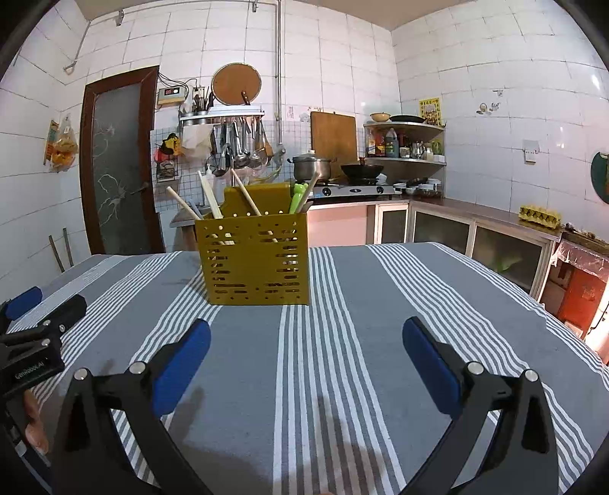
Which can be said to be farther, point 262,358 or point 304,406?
point 262,358

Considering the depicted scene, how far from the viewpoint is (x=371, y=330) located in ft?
0.84

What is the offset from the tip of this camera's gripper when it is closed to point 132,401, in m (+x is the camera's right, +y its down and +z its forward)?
(-0.053, 0.009, -0.084)

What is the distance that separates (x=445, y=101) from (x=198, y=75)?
2041 millimetres

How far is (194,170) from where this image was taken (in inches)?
56.57

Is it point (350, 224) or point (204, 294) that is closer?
point (204, 294)

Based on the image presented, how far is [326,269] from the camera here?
42.7 centimetres

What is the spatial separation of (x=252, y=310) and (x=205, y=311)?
71 millimetres

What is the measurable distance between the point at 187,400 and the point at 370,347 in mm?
192

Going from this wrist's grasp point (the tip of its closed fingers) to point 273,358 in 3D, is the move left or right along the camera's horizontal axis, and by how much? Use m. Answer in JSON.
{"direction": "left", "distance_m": 0.034}

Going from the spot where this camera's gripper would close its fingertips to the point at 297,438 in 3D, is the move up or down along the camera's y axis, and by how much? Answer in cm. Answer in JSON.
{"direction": "down", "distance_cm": 10.5}

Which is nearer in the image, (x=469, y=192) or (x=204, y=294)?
(x=204, y=294)

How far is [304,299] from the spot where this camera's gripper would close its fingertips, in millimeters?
199

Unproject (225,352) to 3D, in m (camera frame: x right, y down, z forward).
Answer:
(-0.086, 0.111, 0.228)

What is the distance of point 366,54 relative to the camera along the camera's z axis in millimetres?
1659

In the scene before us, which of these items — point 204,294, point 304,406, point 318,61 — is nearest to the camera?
point 304,406

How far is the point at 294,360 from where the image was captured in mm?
221

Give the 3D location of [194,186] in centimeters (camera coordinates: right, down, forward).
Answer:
(-77.7, -44.8, 147.3)

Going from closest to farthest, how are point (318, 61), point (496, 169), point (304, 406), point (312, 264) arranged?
point (304, 406), point (312, 264), point (496, 169), point (318, 61)

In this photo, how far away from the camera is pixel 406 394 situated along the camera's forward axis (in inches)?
6.44

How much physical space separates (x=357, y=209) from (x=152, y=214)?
4.672 ft

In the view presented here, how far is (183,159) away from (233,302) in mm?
1469

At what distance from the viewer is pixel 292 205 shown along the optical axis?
35.2 cm

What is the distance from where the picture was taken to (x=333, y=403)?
0.17 metres

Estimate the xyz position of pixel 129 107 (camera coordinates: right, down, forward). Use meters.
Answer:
(-1.256, -1.017, 1.079)

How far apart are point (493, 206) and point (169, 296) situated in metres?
2.04

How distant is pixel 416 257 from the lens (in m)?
0.46
